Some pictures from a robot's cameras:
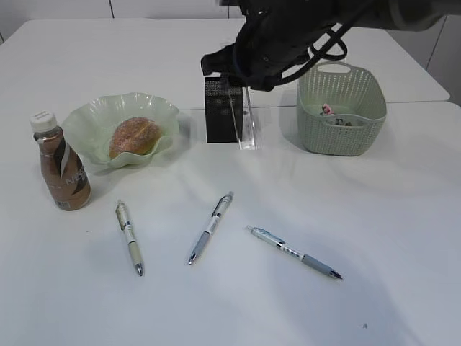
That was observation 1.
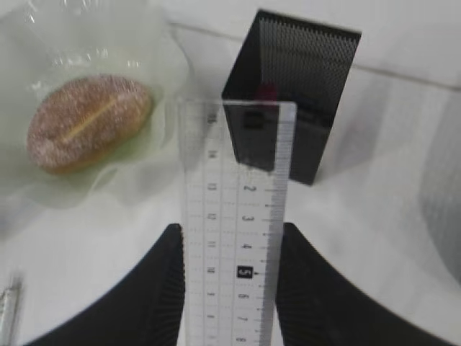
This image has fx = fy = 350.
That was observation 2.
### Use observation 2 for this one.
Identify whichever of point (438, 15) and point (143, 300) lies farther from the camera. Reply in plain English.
It would be point (438, 15).

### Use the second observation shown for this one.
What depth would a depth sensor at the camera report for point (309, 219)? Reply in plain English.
It's 29.6 centimeters away.

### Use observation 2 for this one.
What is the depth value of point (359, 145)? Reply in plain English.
Point (359, 145) sits about 31.5 centimeters away.

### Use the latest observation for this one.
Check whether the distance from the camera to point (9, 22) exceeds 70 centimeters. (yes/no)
No.

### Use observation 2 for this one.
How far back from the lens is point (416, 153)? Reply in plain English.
Around 30.7 centimeters.

